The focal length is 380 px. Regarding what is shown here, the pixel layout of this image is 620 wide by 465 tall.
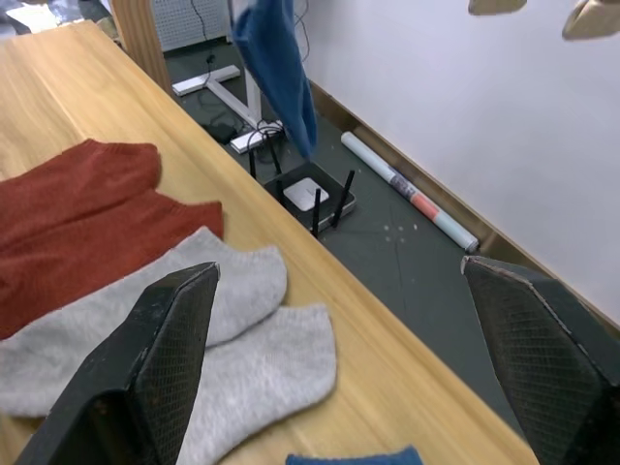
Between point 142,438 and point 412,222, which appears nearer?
point 142,438

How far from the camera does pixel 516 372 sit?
0.261 feet

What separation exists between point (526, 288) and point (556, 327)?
11mm

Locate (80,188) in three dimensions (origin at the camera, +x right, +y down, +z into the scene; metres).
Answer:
(-0.207, -0.037, 0.334)

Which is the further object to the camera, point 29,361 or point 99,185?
point 99,185

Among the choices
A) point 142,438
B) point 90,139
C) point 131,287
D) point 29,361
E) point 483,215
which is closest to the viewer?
point 142,438

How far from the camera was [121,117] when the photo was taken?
41.3cm

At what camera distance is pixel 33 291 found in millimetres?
264

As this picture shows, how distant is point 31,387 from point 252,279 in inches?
5.73

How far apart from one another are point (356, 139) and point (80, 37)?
35.54 inches

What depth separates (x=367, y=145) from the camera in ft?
4.26

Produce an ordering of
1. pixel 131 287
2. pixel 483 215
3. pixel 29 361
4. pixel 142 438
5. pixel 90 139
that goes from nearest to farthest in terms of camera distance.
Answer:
pixel 142 438 → pixel 29 361 → pixel 131 287 → pixel 90 139 → pixel 483 215

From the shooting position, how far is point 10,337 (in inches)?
9.96

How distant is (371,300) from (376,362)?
46mm

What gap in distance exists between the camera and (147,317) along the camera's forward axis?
0.235 ft

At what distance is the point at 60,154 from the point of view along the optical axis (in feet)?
1.19

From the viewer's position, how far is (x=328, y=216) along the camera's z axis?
1.07 m

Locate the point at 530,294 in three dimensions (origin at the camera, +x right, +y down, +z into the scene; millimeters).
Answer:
(43, 13, 75)

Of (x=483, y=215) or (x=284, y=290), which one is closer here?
(x=284, y=290)

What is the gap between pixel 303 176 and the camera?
1168 millimetres

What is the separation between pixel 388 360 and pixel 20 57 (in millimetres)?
578

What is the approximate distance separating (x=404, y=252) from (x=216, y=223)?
2.660 ft

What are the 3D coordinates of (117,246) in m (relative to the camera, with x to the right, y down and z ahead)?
(-0.154, 0.013, 0.297)
